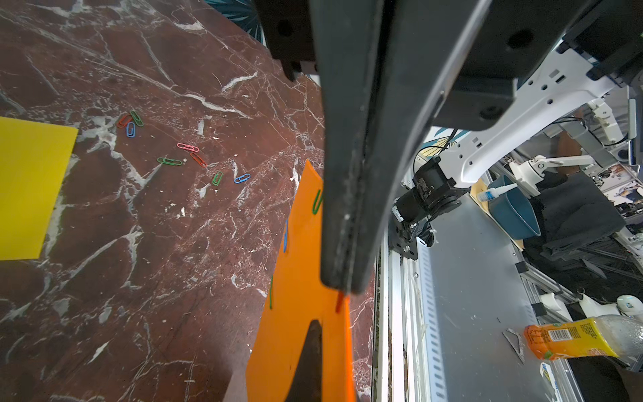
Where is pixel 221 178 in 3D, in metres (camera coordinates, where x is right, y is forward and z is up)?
(-0.149, 0.336, 0.029)

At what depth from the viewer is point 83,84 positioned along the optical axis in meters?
0.301

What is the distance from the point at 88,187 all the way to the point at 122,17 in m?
0.334

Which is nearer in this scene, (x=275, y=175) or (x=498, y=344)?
(x=275, y=175)

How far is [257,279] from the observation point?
292mm

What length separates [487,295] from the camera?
0.532 meters

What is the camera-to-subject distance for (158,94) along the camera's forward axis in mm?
352

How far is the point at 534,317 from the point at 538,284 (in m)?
0.164

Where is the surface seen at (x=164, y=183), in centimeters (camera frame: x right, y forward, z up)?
(-20.3, 29.2, 2.0)

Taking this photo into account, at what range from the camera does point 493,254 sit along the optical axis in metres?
0.652

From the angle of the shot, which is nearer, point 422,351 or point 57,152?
point 57,152

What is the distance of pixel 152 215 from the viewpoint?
26.6 cm

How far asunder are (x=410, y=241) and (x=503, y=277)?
36.2cm

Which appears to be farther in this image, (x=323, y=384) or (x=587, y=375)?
(x=587, y=375)

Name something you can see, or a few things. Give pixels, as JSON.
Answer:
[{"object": "red paperclip", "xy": [339, 302]}, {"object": "orange sheet", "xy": [295, 330]}]

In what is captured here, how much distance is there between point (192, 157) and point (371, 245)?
13.78 inches

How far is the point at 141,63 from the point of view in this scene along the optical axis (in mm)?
366

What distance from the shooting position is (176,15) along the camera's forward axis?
472 mm
